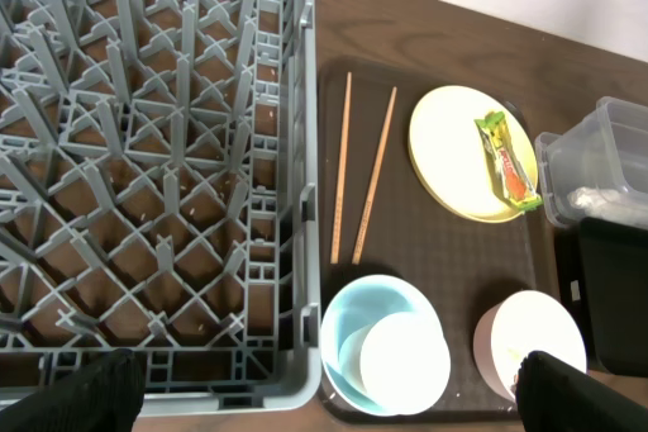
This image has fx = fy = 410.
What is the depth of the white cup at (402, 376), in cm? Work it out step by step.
True span: about 7.7 cm
Edges: (377, 322), (419, 411)
Span in pixels = sqrt((419 - 377)^2 + (411 - 322)^2) = 98 px
Depth = focal length * true span / span in pixels = 410 * 7.7 / 98 = 32.2 cm
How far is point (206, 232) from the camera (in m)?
0.371
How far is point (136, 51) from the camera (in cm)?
39.5
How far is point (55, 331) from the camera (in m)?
0.315
